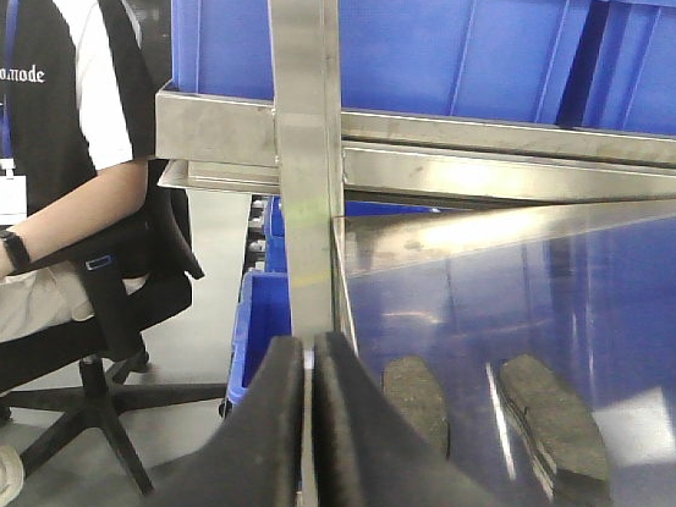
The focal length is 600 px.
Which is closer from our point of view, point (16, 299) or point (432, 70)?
point (432, 70)

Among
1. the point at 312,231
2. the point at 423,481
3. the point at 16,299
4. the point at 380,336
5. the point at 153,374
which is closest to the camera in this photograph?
the point at 423,481

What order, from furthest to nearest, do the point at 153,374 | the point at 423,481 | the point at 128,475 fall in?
the point at 153,374 > the point at 128,475 > the point at 423,481

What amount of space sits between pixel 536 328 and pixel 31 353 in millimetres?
917

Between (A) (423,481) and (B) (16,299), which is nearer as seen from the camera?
(A) (423,481)

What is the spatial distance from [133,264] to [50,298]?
0.15 meters

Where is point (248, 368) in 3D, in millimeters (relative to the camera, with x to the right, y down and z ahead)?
(-135, 174, 921)

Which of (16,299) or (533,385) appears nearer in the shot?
(533,385)

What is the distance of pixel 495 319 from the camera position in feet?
1.43

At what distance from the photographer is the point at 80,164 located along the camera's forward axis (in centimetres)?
93.5

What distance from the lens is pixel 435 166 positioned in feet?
2.05

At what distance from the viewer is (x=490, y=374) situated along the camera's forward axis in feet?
1.24

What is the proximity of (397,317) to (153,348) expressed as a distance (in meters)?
1.46

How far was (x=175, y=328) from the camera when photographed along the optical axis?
1858 mm

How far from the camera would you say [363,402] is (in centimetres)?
9.3

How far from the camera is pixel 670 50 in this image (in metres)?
0.68

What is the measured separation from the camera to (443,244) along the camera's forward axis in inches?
21.72

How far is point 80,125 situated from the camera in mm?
907

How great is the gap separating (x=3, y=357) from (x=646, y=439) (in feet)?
3.27

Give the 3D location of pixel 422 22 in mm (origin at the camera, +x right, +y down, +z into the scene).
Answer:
(91, -249, 646)

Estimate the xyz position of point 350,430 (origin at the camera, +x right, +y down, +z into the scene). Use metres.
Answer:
(0.002, 0.024, 0.085)

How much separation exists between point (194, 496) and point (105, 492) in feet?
4.78

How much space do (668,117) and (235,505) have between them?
0.78 meters
